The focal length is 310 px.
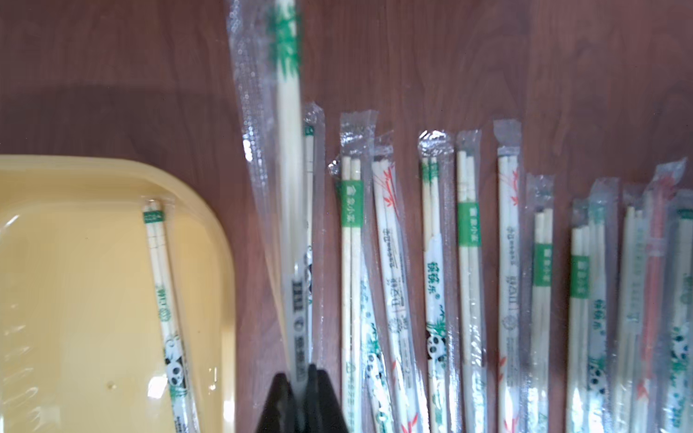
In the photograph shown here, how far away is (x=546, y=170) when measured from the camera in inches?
8.82

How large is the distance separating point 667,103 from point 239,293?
0.305m

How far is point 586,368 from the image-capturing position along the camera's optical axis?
237mm

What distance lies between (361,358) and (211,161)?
0.487 ft

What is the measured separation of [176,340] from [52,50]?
6.94 inches

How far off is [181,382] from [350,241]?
0.130 meters

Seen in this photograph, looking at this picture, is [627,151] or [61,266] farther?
[627,151]

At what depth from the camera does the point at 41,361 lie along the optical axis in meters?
0.168

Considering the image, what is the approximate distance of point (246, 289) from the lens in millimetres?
189

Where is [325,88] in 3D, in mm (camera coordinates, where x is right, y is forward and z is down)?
(-14, 190, -74)

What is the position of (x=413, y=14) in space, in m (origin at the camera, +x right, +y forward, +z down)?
(0.041, 0.198, -0.119)

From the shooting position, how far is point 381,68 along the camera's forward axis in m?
0.196

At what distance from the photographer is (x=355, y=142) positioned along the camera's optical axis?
0.644ft

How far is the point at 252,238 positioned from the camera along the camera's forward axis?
0.615 ft

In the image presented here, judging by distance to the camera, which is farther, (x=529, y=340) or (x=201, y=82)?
(x=529, y=340)

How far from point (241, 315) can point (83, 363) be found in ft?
0.321

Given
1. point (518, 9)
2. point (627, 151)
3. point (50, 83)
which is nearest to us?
point (50, 83)

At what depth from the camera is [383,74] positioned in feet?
0.646

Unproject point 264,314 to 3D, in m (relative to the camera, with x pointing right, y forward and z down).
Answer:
(-0.052, 0.192, 0.056)

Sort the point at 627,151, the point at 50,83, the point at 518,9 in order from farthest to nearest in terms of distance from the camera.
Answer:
the point at 627,151 > the point at 518,9 > the point at 50,83

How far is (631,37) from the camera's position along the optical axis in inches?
9.01

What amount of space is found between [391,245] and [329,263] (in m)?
0.041

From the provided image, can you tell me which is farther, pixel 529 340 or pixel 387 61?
pixel 529 340
